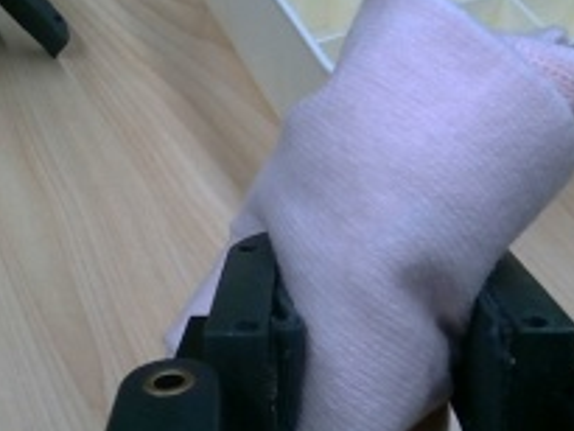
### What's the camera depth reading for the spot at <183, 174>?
About 11in from the camera.

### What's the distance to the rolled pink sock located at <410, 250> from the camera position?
Its depth is about 3in.

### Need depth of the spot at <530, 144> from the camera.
3in or so.

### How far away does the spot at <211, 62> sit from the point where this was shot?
13in.

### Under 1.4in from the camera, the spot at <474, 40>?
no

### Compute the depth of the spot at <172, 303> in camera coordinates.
The spot at <172, 303> sits about 9in away.

